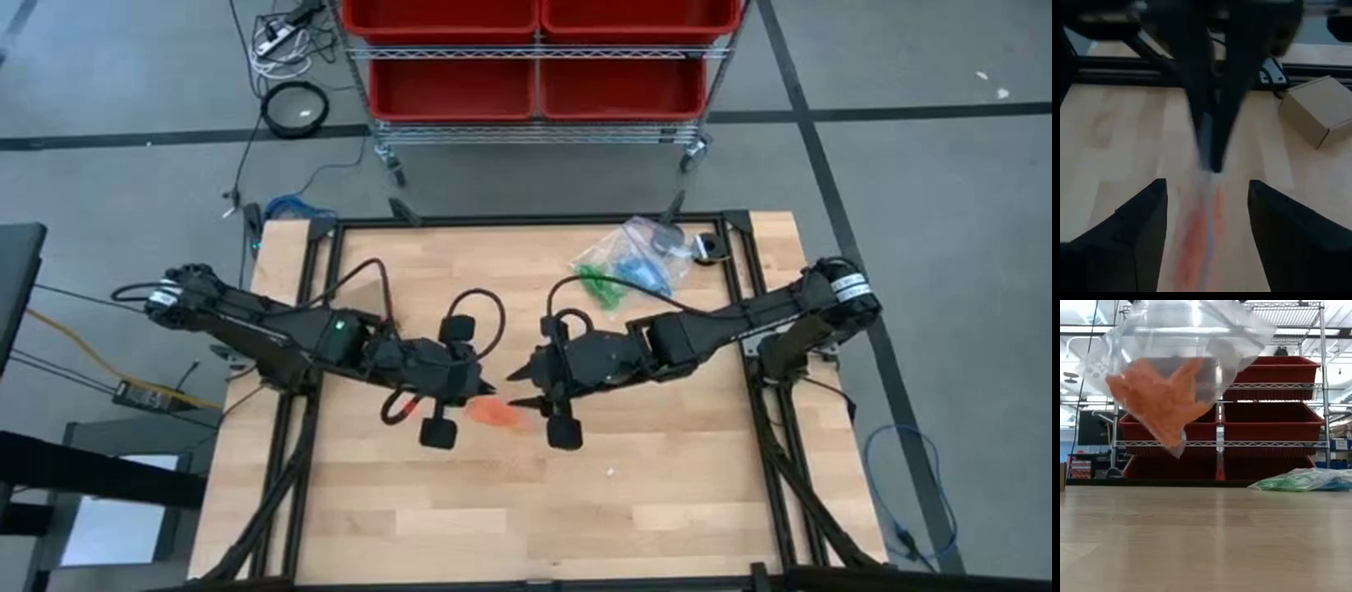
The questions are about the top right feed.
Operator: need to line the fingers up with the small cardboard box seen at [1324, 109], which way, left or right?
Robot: Right
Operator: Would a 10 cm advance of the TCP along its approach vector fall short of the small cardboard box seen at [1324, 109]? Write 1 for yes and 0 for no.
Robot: 1
